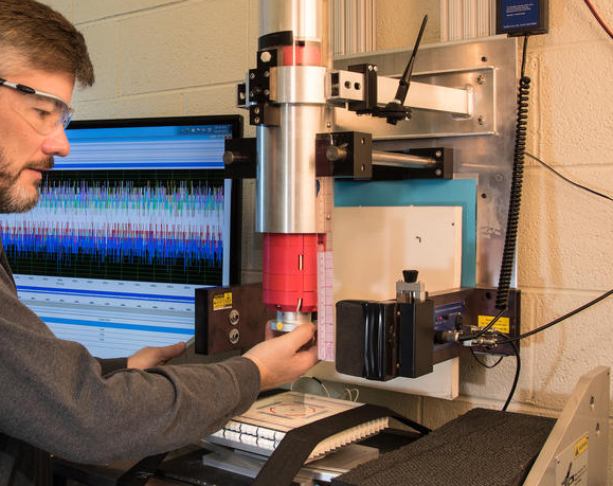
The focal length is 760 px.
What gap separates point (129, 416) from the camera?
0.91 meters

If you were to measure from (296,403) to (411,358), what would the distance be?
10.8 inches

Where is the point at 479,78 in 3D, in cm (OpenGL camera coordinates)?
(29, 28, -129)

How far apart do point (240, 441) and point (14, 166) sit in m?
0.50

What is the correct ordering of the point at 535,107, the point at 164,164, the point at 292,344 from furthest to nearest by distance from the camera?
the point at 164,164, the point at 535,107, the point at 292,344

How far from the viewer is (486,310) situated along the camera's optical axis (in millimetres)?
1265

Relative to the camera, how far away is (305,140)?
42.0 inches

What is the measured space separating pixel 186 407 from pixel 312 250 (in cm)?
28

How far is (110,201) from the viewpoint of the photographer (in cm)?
165

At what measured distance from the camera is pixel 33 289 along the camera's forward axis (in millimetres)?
1772

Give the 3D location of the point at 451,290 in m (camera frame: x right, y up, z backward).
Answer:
(0.23, -0.07, -1.21)

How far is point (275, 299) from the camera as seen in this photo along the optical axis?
109cm

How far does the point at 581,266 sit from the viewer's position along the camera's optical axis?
1.26 m

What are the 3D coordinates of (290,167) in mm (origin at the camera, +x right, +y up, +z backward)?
(-23, 106, -1069)

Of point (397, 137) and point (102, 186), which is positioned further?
point (102, 186)

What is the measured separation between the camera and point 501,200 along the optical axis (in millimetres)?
1274

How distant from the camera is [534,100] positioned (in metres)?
1.29

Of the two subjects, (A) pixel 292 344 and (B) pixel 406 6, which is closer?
(A) pixel 292 344

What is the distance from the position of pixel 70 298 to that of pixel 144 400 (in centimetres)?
87

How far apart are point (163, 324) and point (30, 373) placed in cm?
73

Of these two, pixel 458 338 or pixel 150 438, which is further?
pixel 458 338

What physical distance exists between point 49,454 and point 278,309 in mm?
410

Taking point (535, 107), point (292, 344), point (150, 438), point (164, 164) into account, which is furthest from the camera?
point (164, 164)
